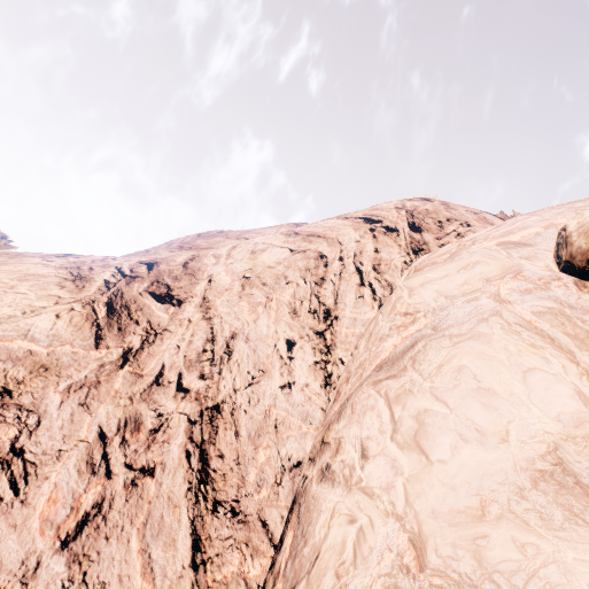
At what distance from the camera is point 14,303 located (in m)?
2.10

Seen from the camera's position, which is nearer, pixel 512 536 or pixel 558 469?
pixel 512 536

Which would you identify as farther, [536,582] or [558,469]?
[558,469]

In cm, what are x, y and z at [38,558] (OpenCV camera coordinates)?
(-85, 88, 119)

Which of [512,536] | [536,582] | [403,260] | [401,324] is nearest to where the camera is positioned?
[536,582]

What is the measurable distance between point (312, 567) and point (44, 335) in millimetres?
1742

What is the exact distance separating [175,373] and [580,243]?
2.38 meters

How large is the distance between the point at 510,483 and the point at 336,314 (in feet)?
6.52

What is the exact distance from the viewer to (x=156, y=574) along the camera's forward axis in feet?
4.36

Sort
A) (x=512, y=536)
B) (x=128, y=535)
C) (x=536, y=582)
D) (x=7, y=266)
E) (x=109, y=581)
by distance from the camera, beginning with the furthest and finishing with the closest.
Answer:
(x=7, y=266) > (x=128, y=535) > (x=109, y=581) > (x=512, y=536) > (x=536, y=582)

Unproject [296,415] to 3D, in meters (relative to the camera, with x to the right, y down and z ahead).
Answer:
(0.02, 0.76, 2.25)

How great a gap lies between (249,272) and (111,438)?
1.89 m

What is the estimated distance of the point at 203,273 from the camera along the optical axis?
3.23m

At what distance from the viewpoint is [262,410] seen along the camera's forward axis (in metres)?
2.19

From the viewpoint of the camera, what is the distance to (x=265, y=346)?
2.57 m

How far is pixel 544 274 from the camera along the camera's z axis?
1990 mm

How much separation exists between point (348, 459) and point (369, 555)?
1.47 ft

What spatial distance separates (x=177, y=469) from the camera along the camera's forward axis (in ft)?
5.62

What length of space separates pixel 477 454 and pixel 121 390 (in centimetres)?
170

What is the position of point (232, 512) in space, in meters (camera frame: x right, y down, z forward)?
(-0.29, 1.01, 1.65)

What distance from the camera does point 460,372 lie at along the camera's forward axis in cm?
140

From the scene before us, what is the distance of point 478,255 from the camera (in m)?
2.13

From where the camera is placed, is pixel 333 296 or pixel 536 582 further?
pixel 333 296
